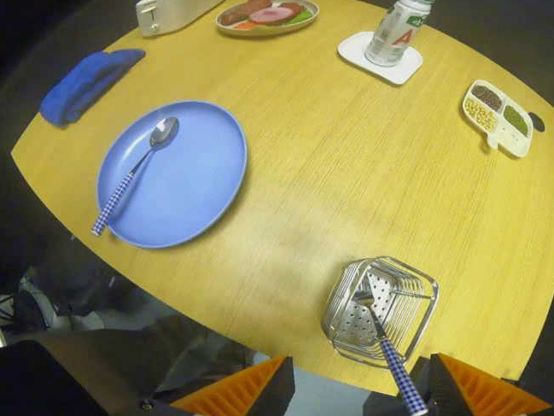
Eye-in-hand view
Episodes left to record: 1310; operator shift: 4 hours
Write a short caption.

A gripper reaches toward a wooden table set with a blue plate, a wire basket and a drink can.

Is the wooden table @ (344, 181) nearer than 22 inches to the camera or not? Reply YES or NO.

YES

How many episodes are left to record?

There are 1310 episodes left to record.

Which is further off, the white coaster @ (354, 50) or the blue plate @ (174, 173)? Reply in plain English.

Ranking the white coaster @ (354, 50) and the blue plate @ (174, 173) by depth, the farther comes out as the white coaster.

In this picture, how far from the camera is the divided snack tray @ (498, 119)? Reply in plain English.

In camera coordinates, the divided snack tray @ (498, 119) has a depth of 13.9 inches.

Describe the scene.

A light wooden table holds a blue plate with a spoon, a wire basket with a checkered-handled utensil in it, and a folded blue cloth. Toward the far side are a can on a white tray, a plate of food and a small divided tray of beans or grains. Orange and black gripper fingers show at the bottom edge.

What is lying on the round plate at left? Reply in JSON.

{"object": "spoon"}

